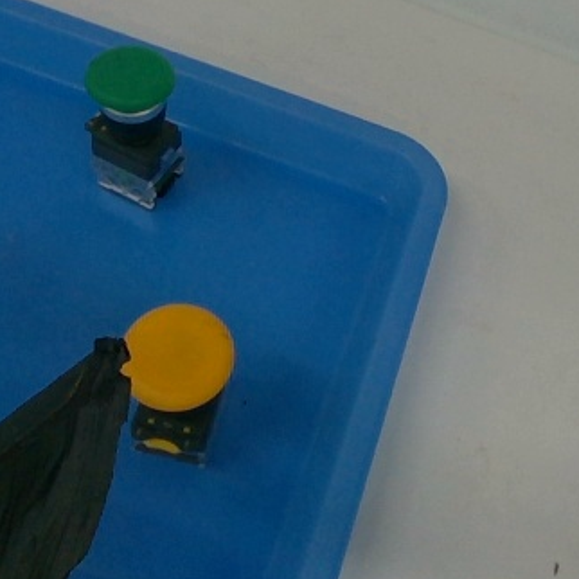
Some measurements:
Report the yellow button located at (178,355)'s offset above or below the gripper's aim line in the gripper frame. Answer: Go 8.9 cm down.
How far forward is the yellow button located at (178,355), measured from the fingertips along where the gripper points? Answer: 10.6 cm from the fingertips.
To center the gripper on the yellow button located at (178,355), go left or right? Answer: Left, as far as I can tell.
